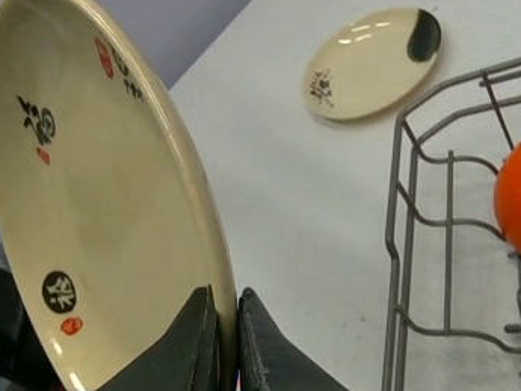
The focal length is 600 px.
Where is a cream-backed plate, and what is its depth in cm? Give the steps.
Location: (376, 61)
Edges: (305, 97), (440, 30)
Size in the image = √((440 − 305)² + (97 − 30)²) = 151 px
Actual size ≈ 14.9 cm
Depth = focal length × actual size / size in the image = 600 × 14.9 / 151 = 59.2 cm
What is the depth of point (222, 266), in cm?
12.6
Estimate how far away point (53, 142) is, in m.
0.208
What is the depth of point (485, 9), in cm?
57.5
